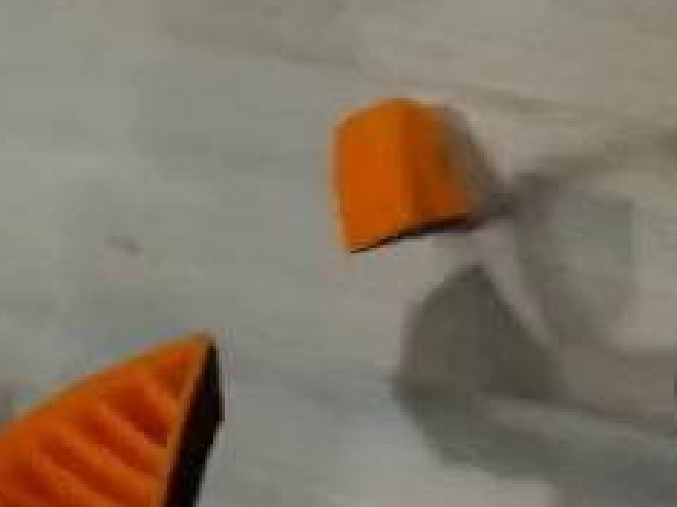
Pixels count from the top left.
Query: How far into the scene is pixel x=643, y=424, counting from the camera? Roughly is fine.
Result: approx. 0.33 m
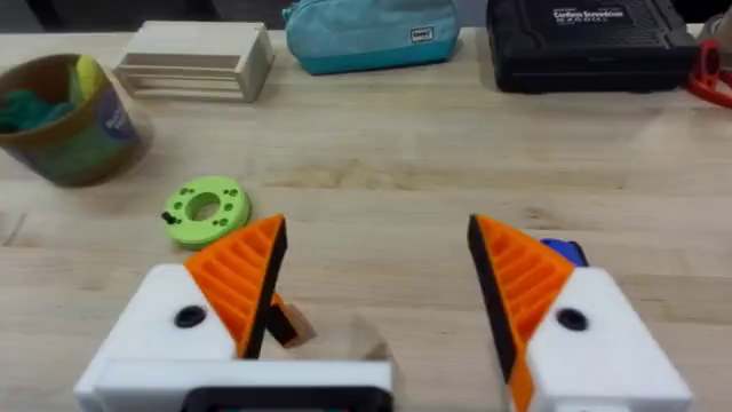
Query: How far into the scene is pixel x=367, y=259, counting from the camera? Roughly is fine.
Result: approx. 0.43 m
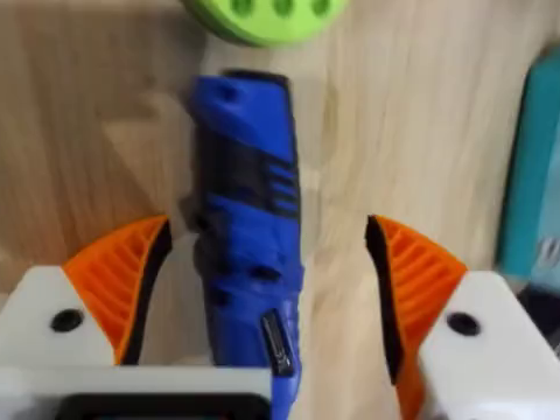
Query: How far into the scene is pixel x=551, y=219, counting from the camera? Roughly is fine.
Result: approx. 0.37 m
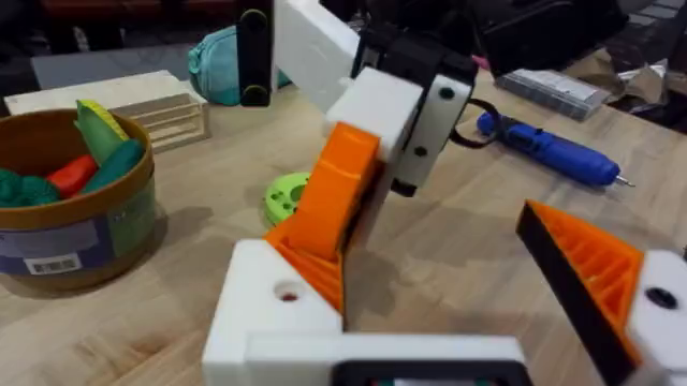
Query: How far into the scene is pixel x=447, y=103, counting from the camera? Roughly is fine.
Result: approx. 0.20 m
